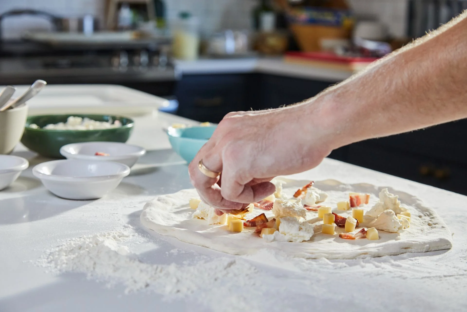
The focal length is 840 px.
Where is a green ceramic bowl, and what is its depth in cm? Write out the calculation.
Location: (68, 137)
Edges: (21, 139), (132, 127)
Apparent size = √((132 - 21)² + (139 - 127)²) = 112 px
True size ≈ 15.4 cm
Depth = focal length × true size / apparent size = 840 × 15.4 / 112 = 115.5 cm
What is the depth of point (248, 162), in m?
0.856
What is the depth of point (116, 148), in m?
1.134
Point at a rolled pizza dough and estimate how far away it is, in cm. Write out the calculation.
Location: (320, 245)
Edges: (142, 221), (450, 233)
Apparent size = √((450 - 142)² + (233 - 221)²) = 308 px
True size ≈ 33.0 cm
Depth = focal length × true size / apparent size = 840 × 33.0 / 308 = 90.0 cm
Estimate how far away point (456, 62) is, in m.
0.776
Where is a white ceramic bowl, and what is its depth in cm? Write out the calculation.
Location: (81, 177)
Edges: (33, 173), (126, 175)
Apparent size = √((126 - 33)² + (175 - 173)²) = 93 px
True size ≈ 11.0 cm
Depth = focal length × true size / apparent size = 840 × 11.0 / 93 = 99.4 cm
